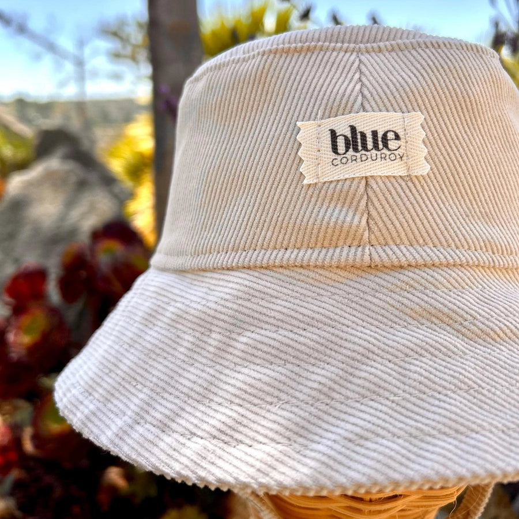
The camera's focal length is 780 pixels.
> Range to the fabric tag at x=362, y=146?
It's 11.7 inches away.
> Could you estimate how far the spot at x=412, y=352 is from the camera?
The depth is 11.0 inches.
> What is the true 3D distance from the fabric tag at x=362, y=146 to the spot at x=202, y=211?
I get 2.9 inches.
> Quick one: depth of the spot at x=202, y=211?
It's 13.0 inches away.
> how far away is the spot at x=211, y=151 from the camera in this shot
It's about 13.1 inches away.
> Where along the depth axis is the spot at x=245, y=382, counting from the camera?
The camera is 11.3 inches from the spot at x=245, y=382.
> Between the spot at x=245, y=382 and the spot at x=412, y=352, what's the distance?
Somewhere around 2.4 inches.
